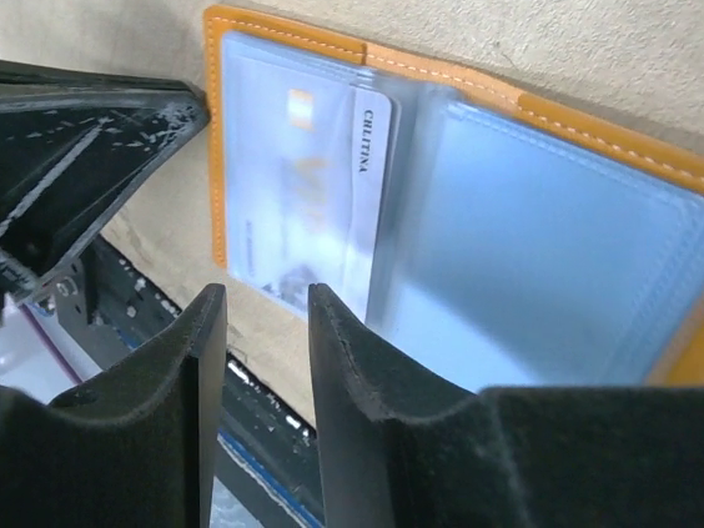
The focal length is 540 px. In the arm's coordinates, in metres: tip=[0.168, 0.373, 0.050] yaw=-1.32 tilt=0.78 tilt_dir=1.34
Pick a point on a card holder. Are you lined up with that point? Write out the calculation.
Card holder: pixel (583, 250)
Spot straight below the gripper: (331, 247)
Gap right in the picture ≈ 0.066 m
Gap up in the picture ≈ 0.027 m
Picture right, in the arm's axes = (cos(yaw), sin(yaw)) = (cos(-1.32), sin(-1.32)) = (0.248, -0.969)
Picture up, in the arm's axes = (-sin(yaw), cos(yaw)) = (0.969, 0.248)
Move = gap right × picture right + gap up × picture up = 0.066 × (0.248, -0.969) + 0.027 × (0.969, 0.248) = (0.043, -0.057) m
Goal = tip + move = (0.168, 0.373) + (0.043, -0.057) = (0.211, 0.316) m
Length of the move = √(0.043² + (-0.057)²) = 0.071 m
Lined up (within 0.02 m)? 0.071 ≥ 0.02, so no
